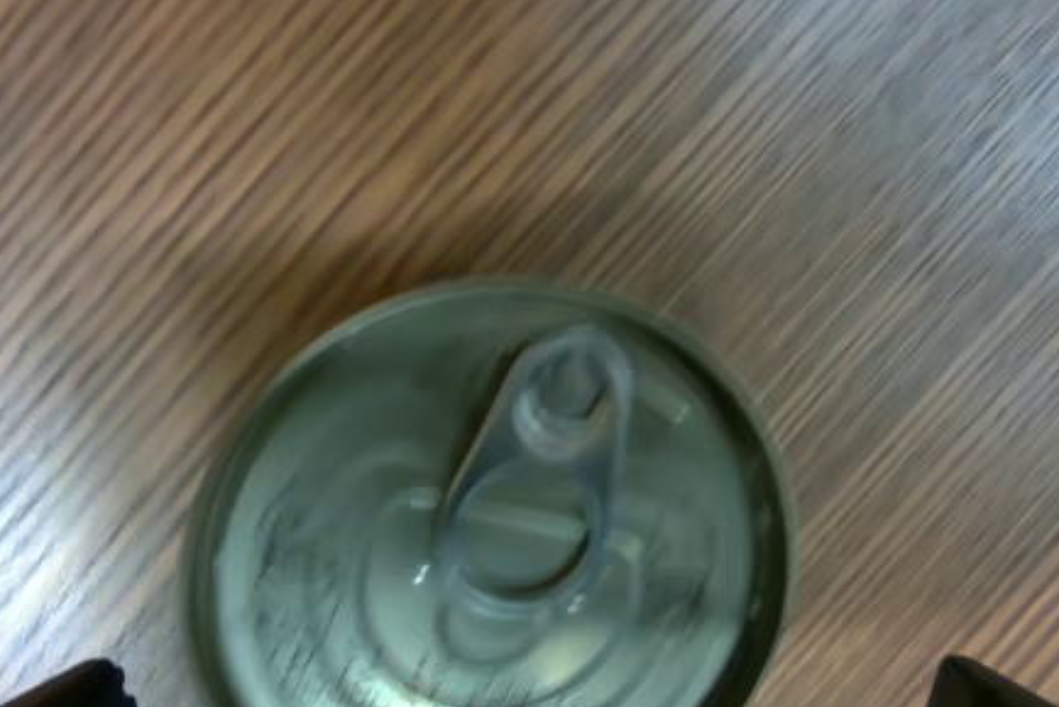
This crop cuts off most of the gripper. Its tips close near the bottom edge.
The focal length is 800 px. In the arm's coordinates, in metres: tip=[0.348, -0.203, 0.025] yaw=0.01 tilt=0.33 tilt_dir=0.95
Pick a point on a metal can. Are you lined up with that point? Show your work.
Metal can: at (492, 544)
Spot straight below the gripper: (507, 661)
Error right in the image ≈ -0.002 m
Error up in the image ≈ 0.016 m
Image right, in the arm's axes = (cos(yaw), sin(yaw)) = (cos(0.01), sin(0.01)) = (1.000, 0.010)
Image up, in the arm's axes = (-sin(yaw), cos(yaw)) = (-0.010, 1.000)
Move = error right · image right + error up · image up = -0.002 · (1.000, 0.010) + 0.016 · (-0.010, 1.000) = (-0.002, 0.016) m
Goal = tip + move = (0.348, -0.203) + (-0.002, 0.016) = (0.346, -0.187) m
Distance to move = √((-0.002)² + 0.016²) = 0.016 m
Lined up (within 0.02 m)? 0.016 < 0.02, so yes
